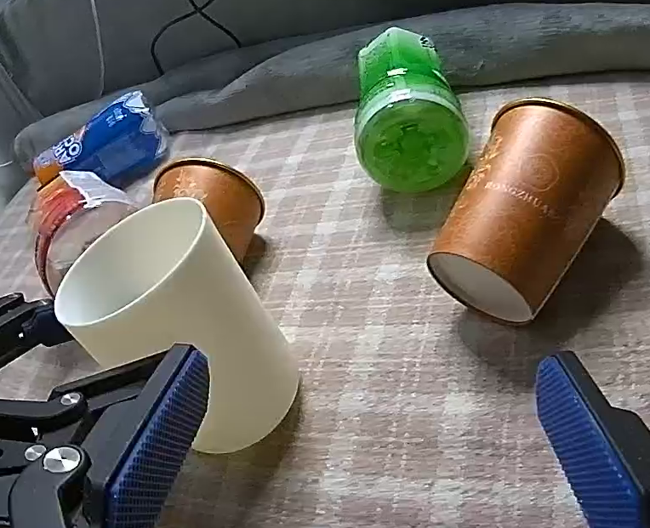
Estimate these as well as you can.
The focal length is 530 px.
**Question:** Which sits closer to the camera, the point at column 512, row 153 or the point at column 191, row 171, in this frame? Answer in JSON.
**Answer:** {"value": "point at column 512, row 153"}

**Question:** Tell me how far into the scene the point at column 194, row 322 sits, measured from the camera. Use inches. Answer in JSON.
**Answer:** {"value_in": 7.2}

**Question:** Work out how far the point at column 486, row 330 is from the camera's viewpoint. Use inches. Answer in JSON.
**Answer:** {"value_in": 9.1}

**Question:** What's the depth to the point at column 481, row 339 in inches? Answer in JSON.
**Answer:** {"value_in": 9.0}

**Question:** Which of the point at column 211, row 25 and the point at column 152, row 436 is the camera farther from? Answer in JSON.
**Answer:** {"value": "point at column 211, row 25"}

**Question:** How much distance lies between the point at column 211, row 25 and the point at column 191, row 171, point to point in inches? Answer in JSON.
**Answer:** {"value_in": 8.9}

